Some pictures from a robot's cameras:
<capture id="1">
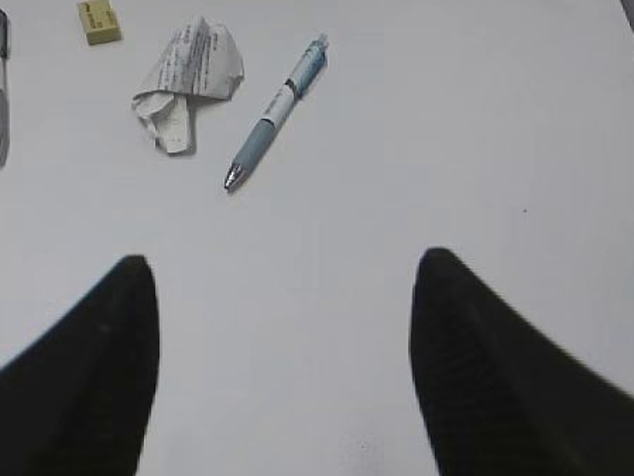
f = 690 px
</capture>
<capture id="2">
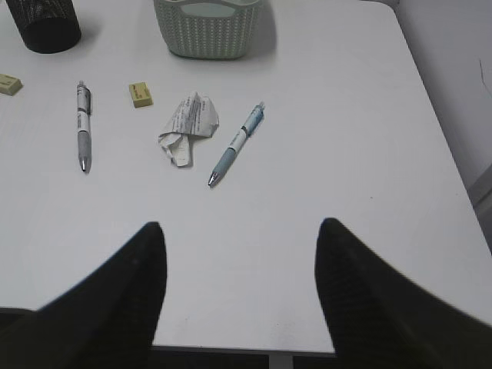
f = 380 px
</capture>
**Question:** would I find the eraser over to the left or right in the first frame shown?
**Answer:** left

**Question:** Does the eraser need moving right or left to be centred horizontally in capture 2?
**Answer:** right

